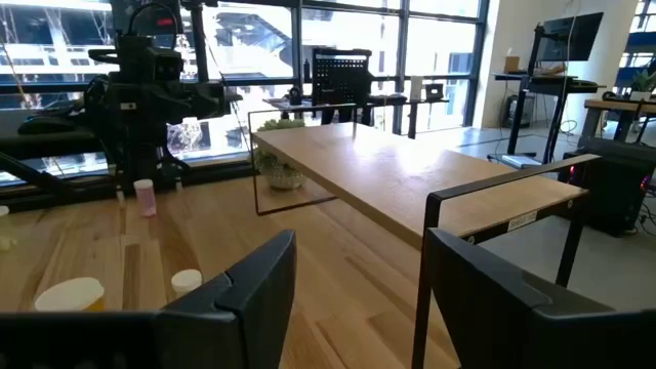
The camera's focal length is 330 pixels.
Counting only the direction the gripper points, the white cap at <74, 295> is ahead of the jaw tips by 134 millimeters.
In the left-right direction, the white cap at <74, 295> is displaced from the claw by 235 millimeters to the left.
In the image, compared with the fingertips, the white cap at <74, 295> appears lower.
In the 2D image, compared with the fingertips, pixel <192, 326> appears lower.
